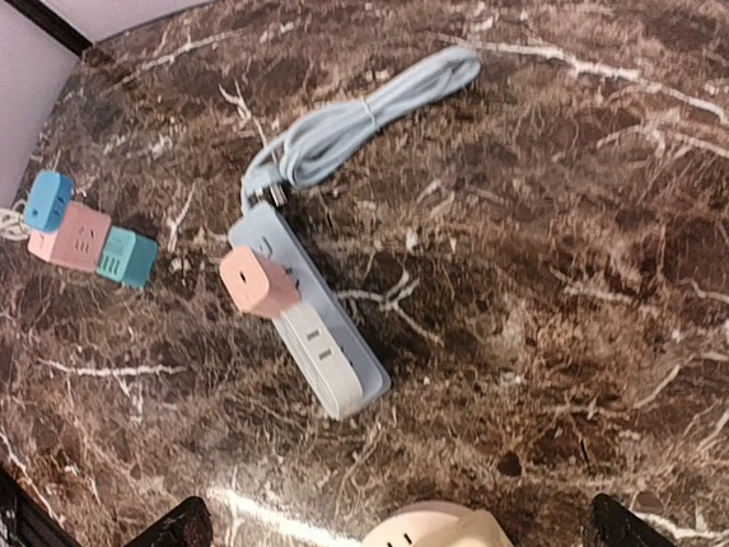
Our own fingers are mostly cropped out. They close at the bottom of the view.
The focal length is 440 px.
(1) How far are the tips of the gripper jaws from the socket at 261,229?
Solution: ~26.9 centimeters
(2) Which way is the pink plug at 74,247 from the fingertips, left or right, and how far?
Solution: 30.6 centimeters left
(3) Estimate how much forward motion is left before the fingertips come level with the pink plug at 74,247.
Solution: ~26.2 centimeters
